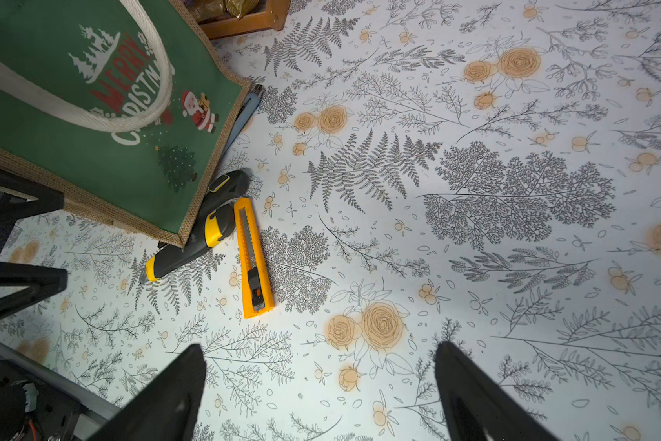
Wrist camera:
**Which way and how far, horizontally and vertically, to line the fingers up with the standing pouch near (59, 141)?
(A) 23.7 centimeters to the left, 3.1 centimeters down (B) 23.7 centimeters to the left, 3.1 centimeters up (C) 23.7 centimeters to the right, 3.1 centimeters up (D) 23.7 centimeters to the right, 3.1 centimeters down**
B

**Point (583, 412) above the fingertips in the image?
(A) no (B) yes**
A

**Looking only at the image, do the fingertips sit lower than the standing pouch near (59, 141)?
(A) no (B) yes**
B

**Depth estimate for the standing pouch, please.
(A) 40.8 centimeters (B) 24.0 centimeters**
B

